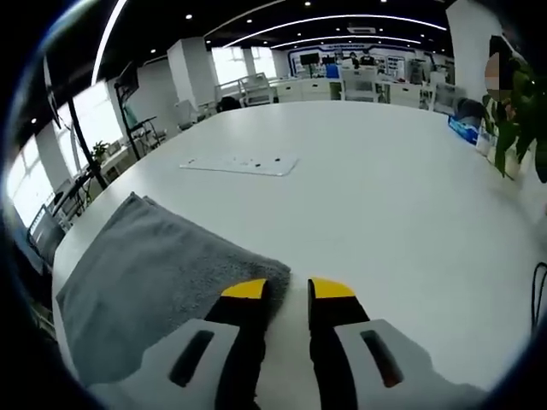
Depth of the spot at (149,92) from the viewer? Approximately 3.05 m.
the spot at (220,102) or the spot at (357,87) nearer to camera The spot at (357,87).
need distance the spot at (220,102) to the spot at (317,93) Approximately 1.46 m.
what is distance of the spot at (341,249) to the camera Approximately 0.15 m.
